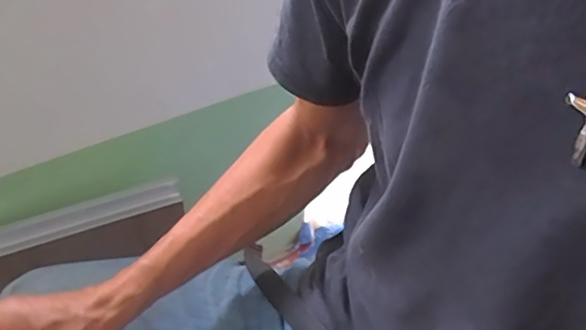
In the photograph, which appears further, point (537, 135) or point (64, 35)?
point (64, 35)

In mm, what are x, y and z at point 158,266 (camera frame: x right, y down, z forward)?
(-111, 84, 417)

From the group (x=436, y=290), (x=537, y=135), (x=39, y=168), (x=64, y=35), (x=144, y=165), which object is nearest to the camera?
(x=537, y=135)

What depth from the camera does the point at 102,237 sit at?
751 mm

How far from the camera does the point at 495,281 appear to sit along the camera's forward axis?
0.746 feet

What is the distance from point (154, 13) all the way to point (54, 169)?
0.28m

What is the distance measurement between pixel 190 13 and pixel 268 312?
498 mm

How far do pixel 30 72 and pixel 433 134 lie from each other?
22.29 inches

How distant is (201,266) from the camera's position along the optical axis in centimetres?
44.4

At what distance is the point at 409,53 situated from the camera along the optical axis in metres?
0.24

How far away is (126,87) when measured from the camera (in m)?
0.75

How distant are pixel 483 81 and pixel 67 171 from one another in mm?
705

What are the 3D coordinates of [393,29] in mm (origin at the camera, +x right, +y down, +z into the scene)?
(46, -63, 248)

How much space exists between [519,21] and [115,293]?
0.34 m

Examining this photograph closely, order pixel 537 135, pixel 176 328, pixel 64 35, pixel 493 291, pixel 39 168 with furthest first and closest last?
pixel 39 168, pixel 64 35, pixel 176 328, pixel 493 291, pixel 537 135

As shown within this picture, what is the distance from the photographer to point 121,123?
2.513 ft

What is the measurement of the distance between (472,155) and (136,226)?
0.64 m

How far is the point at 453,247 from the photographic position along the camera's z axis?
0.806 ft

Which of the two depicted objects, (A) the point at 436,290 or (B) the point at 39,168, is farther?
(B) the point at 39,168

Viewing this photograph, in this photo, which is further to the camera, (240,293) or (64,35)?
(64,35)

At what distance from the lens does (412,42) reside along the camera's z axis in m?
0.24

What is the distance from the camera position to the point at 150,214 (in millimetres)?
780

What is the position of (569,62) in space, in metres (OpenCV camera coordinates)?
(0.090, -0.034, 0.181)
